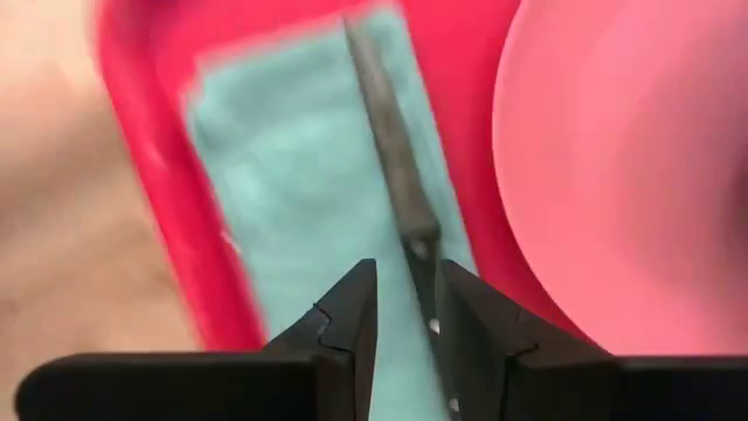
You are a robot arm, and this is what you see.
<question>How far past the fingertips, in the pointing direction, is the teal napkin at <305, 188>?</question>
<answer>0.095 m.</answer>
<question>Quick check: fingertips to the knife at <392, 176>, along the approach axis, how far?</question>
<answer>0.092 m.</answer>
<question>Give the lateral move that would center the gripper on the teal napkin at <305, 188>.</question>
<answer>Left by 0.048 m.</answer>
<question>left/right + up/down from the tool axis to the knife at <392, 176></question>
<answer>Left by 0.002 m, up by 0.007 m.</answer>
